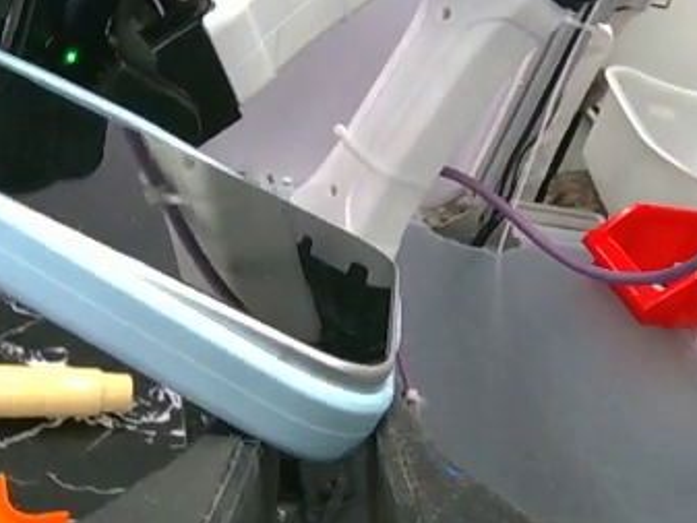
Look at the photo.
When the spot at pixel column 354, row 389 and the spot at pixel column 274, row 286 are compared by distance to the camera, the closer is the spot at pixel column 354, row 389.
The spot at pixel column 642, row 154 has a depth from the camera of 112.8 cm.
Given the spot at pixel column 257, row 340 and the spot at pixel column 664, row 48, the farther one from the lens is the spot at pixel column 664, row 48.
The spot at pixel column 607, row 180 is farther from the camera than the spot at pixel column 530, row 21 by 77.8 cm.
